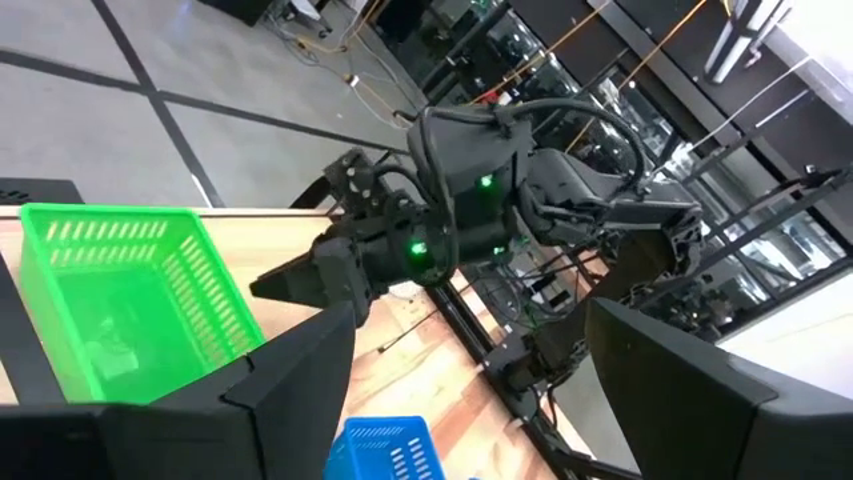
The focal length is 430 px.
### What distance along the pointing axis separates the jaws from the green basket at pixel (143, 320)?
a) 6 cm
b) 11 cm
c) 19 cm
c

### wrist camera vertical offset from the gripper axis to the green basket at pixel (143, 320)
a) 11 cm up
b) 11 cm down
b

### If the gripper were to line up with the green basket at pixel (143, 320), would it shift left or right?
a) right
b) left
b

